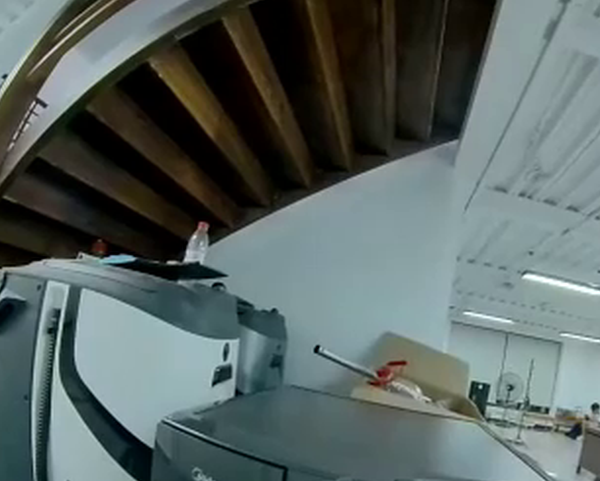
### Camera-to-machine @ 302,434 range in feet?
1.3

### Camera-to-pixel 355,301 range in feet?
5.7

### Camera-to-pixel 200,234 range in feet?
3.3

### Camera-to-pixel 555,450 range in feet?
9.3

